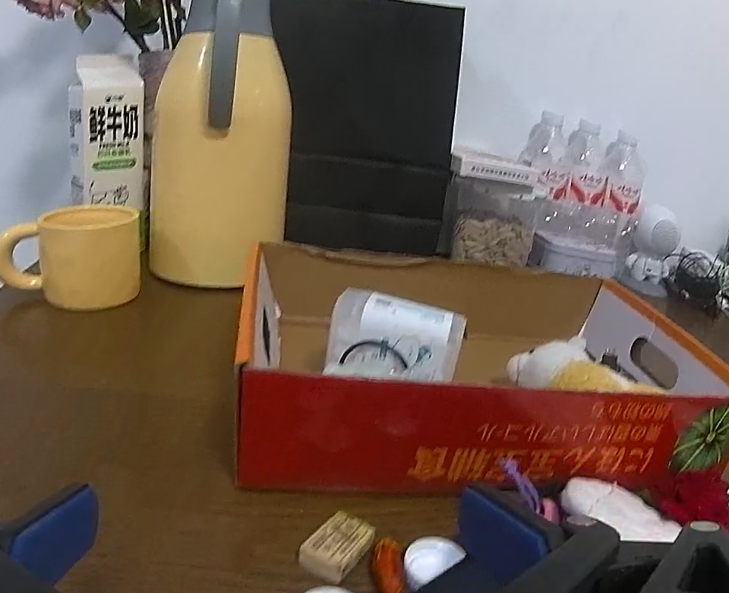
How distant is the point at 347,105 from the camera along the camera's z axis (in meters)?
0.637

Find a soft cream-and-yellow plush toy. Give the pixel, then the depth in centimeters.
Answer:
[571,368], 33.6 centimeters

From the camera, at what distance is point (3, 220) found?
73.7 centimetres

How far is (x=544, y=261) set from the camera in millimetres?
708

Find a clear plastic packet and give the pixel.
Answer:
[392, 334]

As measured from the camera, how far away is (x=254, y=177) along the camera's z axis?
1.707 feet

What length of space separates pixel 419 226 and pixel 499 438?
43.0cm

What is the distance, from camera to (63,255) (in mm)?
434

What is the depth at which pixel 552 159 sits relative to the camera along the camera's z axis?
30.06 inches

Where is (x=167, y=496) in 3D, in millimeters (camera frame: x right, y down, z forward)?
(-97, 99, 258)

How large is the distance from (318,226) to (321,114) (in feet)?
0.441

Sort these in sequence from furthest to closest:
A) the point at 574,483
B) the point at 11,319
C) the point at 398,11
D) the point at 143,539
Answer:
the point at 398,11 → the point at 11,319 → the point at 574,483 → the point at 143,539

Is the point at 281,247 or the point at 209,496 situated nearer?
the point at 209,496

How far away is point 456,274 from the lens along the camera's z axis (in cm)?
48.7

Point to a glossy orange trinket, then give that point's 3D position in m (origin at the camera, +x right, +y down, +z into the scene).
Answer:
(389, 569), at (0.013, 0.116, 0.224)

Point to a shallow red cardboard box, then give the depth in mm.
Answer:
(434, 432), 268 mm

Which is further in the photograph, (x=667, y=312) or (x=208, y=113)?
(x=667, y=312)

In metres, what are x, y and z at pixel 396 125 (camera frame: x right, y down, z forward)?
(0.040, -0.199, 0.644)

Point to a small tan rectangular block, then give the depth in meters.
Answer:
[337,546], 0.229 meters

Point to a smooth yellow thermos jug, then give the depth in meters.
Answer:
(218,144), 0.491 meters

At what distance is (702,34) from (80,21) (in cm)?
89.4

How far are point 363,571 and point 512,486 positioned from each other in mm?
103

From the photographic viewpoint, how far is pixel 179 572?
0.213m
